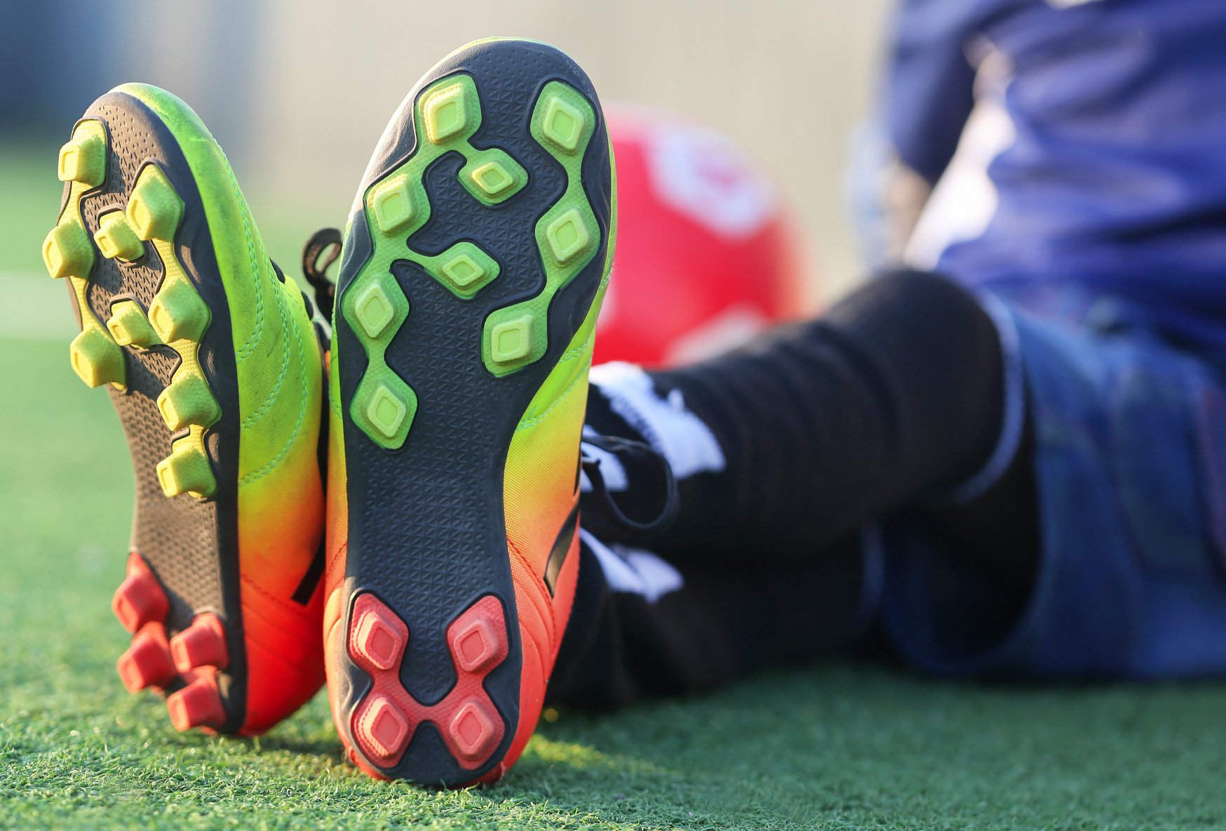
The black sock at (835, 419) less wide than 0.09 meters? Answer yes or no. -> Yes
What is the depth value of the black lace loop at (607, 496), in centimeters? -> 61.9 centimeters
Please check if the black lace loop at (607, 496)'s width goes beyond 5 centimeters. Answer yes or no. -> No
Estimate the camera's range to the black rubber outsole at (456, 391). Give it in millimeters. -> 569 millimeters
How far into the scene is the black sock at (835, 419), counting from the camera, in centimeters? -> 67.6 centimeters
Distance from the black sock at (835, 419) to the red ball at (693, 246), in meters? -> 0.509 meters
